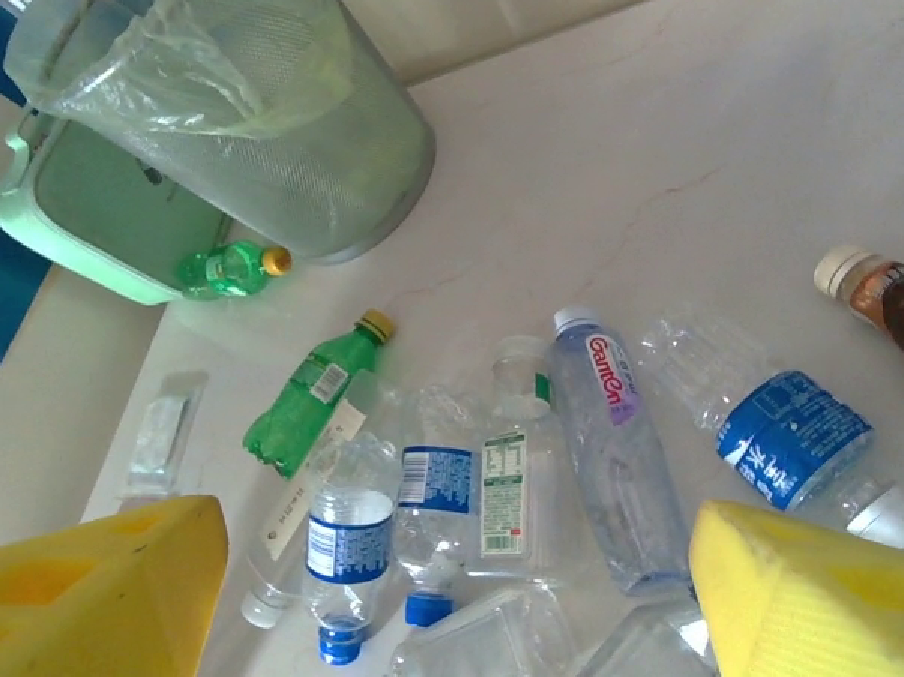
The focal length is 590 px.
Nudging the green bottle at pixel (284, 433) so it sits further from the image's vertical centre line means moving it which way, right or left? Left.
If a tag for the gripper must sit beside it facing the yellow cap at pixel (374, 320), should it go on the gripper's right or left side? Left.
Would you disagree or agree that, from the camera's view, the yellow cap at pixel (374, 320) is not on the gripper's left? Disagree.
